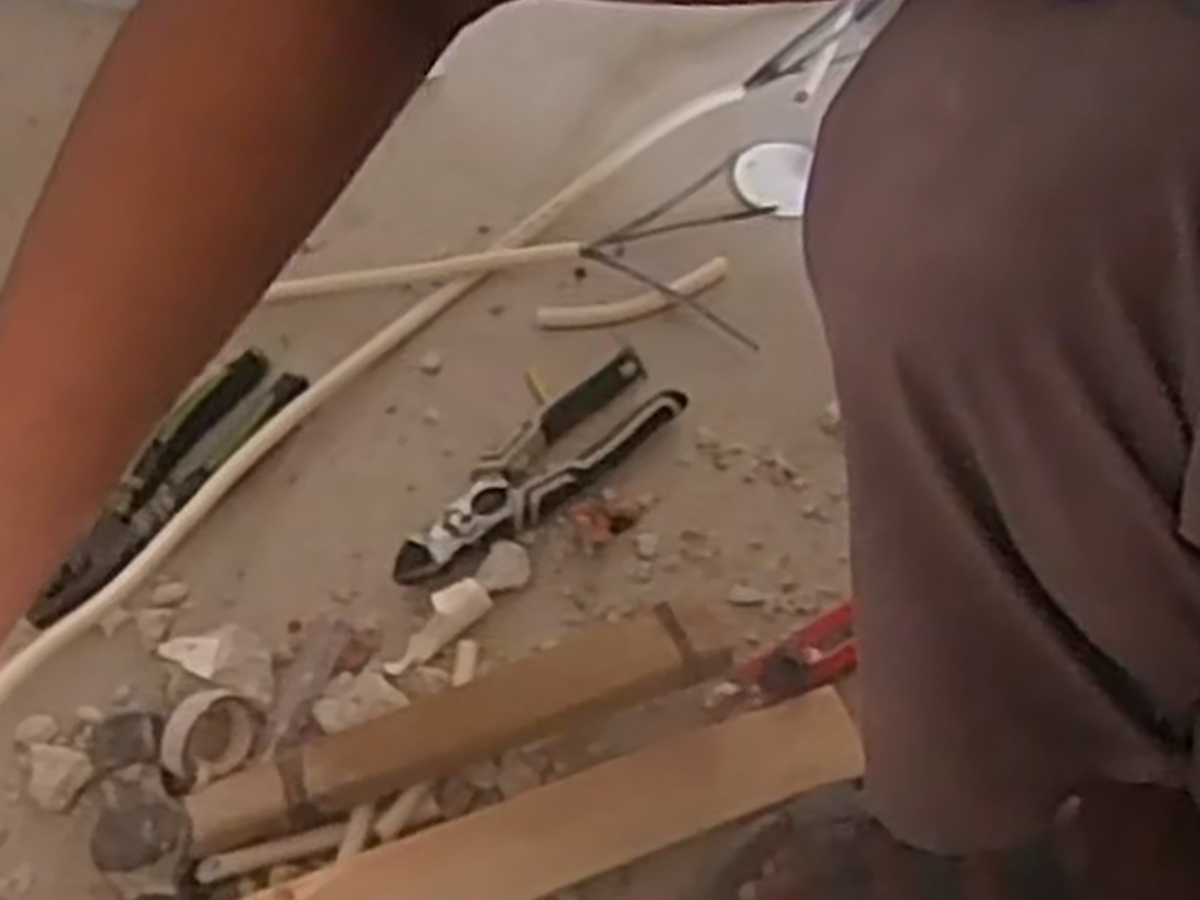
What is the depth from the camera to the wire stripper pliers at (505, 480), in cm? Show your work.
Edge pixels: (402, 584), (662, 390)
Physical size parallel to the image plane ≈ 17.6 cm
Apparent size = √((662 - 402)² + (584 - 390)²) = 324 px
Focal length ≈ 1440 px
Distance from the camera = focal length × physical size / apparent size = 1440 × 17.6 / 324 = 78.2 cm
